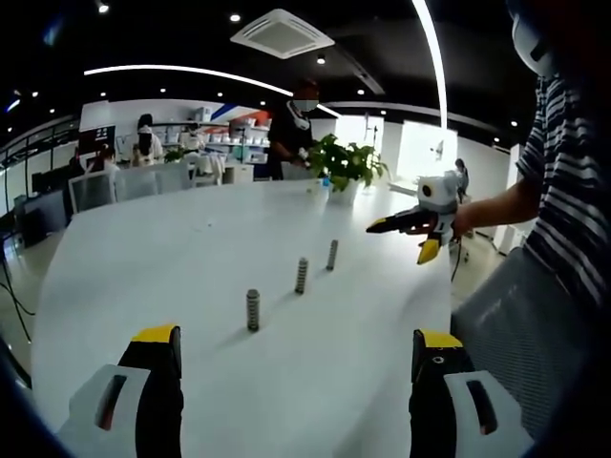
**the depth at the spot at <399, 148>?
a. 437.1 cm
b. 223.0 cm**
a

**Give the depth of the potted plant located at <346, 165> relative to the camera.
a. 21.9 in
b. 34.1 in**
b

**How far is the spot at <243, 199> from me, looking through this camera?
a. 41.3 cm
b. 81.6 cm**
b

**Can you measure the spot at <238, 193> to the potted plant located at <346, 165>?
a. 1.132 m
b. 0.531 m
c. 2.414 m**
b

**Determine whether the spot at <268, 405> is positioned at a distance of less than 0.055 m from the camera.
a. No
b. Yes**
a

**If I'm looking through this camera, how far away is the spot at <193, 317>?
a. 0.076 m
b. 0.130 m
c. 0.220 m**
c

